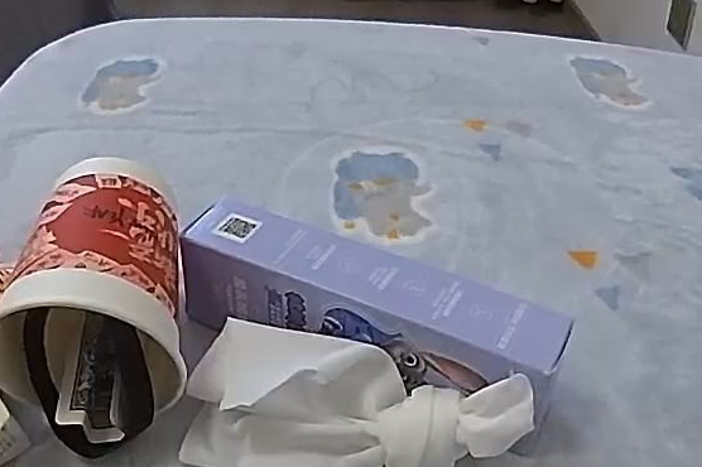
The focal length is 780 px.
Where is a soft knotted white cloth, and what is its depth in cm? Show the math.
Location: (294, 405)
Edge pixels: (188, 388), (509, 446)
Apparent span = √((509 - 188)² + (446 - 388)²) = 326 px
Real span ≈ 11.2 cm
Depth = focal length · real span / apparent span = 780 · 11.2 / 326 = 26.8 cm
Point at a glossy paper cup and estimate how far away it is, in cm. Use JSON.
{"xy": [105, 235], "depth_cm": 25.6}
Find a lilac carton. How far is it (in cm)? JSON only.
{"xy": [253, 263], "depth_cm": 28.7}
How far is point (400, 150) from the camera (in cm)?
42.5
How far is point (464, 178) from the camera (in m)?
0.404
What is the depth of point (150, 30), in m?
0.570
